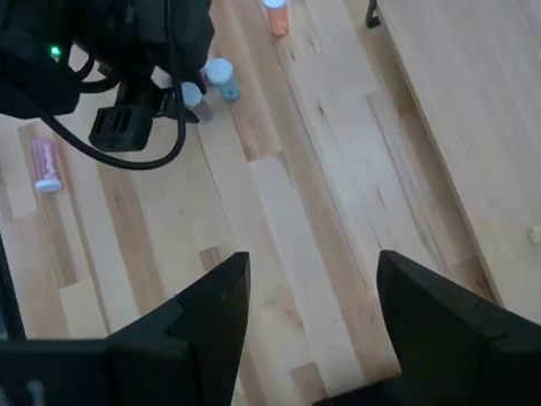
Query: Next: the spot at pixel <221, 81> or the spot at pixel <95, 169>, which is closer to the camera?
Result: The spot at pixel <221, 81>.
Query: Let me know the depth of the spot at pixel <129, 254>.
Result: Approx. 435 mm.
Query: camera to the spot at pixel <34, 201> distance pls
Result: Approx. 456 mm.
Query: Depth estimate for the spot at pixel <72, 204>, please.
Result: Approx. 450 mm.
